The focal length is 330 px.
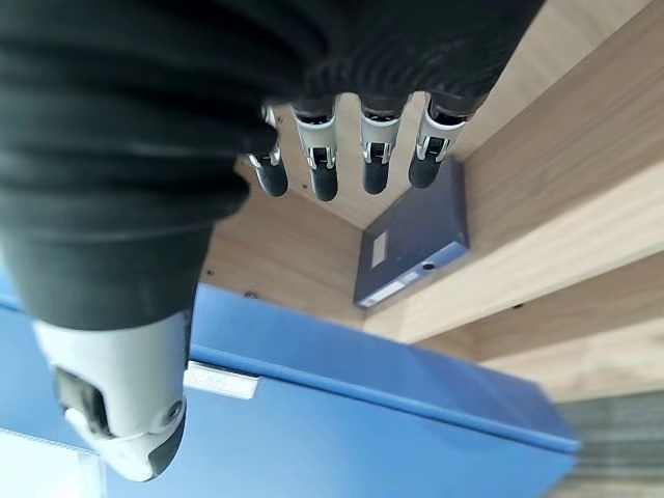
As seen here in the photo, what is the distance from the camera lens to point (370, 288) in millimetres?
628

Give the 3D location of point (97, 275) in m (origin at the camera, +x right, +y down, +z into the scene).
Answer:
(-0.035, 0.002, 0.053)

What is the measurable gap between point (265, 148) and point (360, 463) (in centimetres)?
17.3

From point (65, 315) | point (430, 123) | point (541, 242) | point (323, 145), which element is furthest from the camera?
point (541, 242)

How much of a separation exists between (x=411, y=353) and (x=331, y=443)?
2.37 inches

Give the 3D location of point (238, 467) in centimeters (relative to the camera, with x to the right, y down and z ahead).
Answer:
(-4.1, 11.0, 17.8)

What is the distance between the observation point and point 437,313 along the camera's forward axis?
49.5 centimetres

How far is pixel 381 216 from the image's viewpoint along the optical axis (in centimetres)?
69.4

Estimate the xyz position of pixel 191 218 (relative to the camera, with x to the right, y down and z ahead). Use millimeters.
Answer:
(-20, -8, 54)

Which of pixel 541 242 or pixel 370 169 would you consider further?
pixel 541 242

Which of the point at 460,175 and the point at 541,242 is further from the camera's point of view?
the point at 460,175

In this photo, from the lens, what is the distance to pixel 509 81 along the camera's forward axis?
487mm

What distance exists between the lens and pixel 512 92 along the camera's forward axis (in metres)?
0.496

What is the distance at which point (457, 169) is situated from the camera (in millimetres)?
571

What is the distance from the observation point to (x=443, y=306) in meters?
0.489

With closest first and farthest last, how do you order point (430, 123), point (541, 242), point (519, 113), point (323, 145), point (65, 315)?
point (65, 315)
point (430, 123)
point (323, 145)
point (541, 242)
point (519, 113)

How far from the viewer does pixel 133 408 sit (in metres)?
0.072

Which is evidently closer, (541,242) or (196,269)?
(196,269)

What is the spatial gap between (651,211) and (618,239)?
36 mm

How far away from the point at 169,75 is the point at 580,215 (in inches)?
18.07

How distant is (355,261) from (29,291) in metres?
0.715

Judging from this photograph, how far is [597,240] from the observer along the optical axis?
0.345 meters

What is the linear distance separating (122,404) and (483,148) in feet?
2.035
